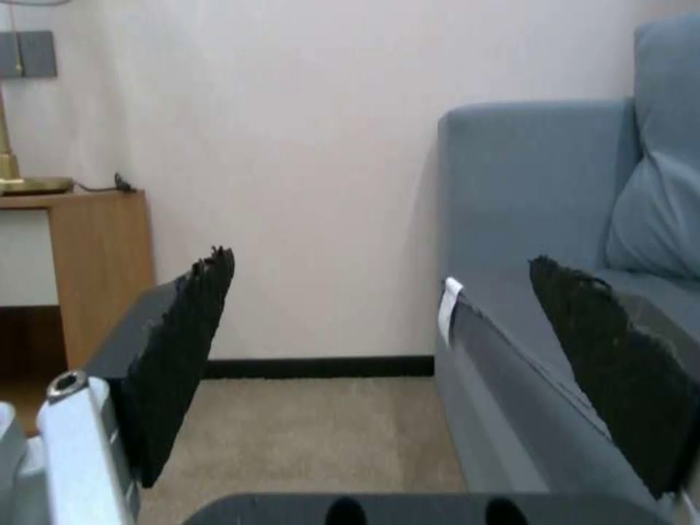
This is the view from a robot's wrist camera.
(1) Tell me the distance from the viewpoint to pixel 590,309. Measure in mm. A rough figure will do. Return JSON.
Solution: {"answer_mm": 95}
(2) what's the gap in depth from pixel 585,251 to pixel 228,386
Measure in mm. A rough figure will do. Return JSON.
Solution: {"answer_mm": 218}
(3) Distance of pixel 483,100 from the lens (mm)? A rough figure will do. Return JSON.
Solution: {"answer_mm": 968}
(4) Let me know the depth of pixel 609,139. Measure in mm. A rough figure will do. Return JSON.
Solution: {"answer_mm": 804}
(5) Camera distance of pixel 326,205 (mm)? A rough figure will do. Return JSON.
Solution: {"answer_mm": 1018}
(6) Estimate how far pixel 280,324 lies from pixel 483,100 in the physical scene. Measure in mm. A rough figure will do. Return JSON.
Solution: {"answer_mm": 752}
